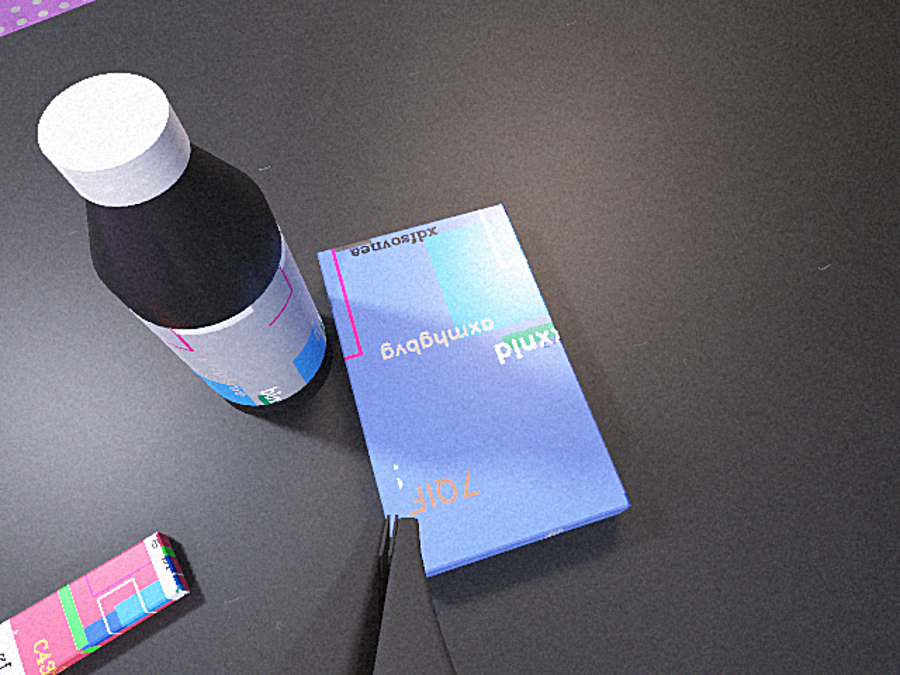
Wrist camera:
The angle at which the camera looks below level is 65 deg.
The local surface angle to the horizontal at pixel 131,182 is 90 deg.
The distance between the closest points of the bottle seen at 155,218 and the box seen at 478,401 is 5 millimetres.
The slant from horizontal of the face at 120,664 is 0 deg.
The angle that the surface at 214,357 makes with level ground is 90 deg.
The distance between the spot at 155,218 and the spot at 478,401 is 135 millimetres.
